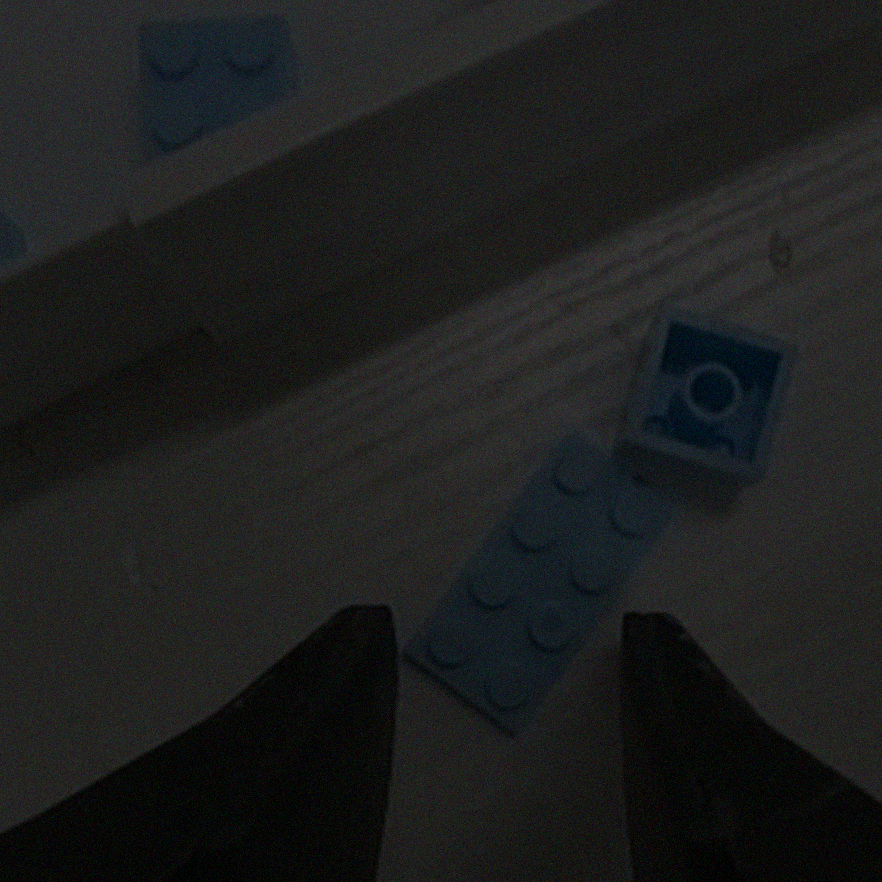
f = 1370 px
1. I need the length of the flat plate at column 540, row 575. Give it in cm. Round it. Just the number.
3
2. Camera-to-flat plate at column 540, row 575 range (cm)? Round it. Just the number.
16
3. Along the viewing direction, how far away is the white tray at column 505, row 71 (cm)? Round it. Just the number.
12
